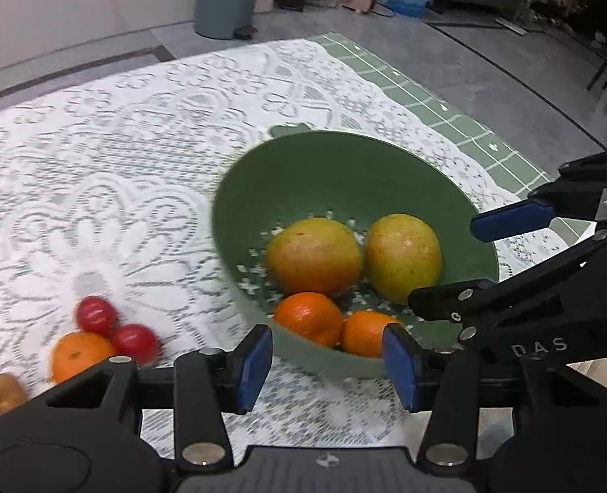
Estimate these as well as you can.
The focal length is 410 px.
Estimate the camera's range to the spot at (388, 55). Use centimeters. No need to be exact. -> 170 centimeters.
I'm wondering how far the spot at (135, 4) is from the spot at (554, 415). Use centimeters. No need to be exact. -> 180 centimeters.
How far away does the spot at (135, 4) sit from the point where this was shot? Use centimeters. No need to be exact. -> 136 centimeters.
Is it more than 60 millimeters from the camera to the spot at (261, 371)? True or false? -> True.
